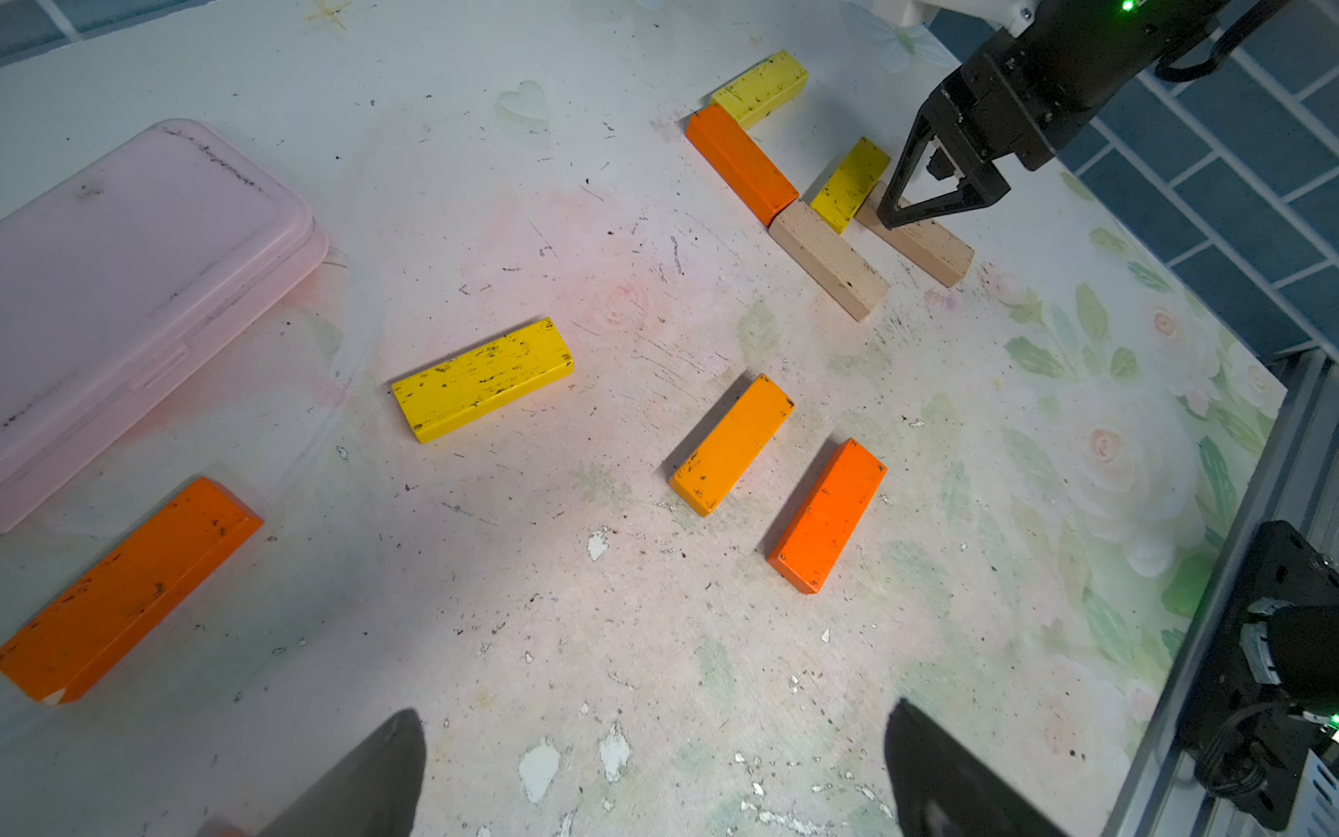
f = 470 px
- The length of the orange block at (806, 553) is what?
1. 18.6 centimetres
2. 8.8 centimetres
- 2
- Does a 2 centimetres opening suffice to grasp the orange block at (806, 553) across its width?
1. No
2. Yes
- 1
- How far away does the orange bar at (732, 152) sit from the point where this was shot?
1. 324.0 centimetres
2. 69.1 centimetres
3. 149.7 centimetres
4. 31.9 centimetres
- 4
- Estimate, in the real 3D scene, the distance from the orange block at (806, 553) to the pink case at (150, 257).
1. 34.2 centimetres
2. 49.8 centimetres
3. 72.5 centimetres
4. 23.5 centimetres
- 1
